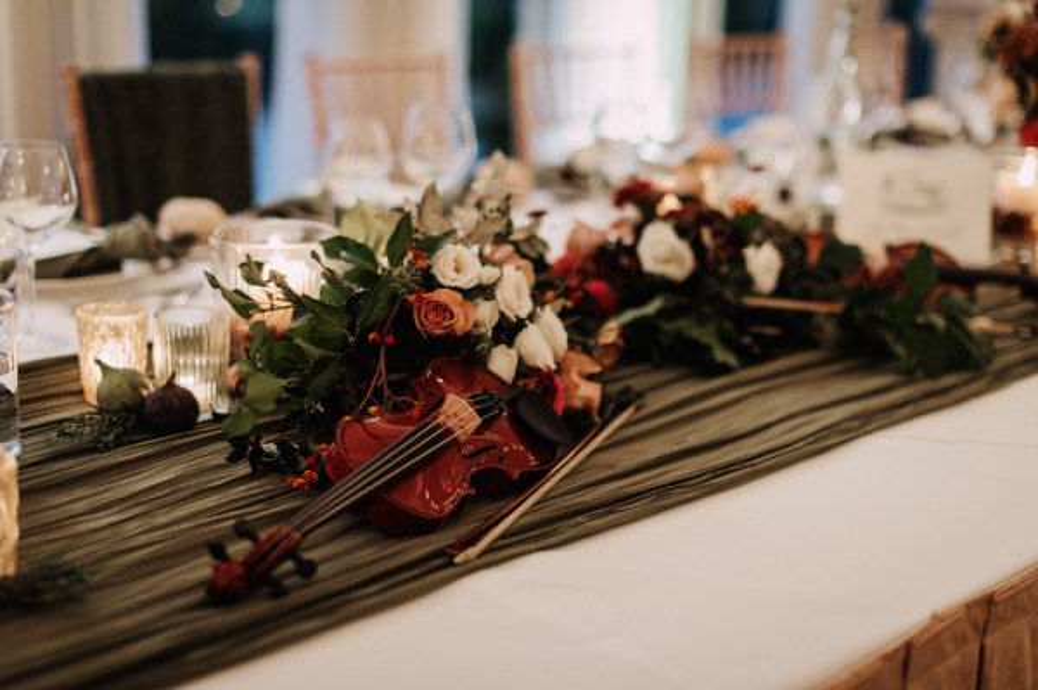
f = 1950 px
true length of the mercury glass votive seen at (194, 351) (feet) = 0.3
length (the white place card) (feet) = 0.6
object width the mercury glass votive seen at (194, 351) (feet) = 0.2
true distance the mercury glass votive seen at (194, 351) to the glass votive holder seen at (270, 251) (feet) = 0.4
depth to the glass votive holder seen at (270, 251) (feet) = 5.4
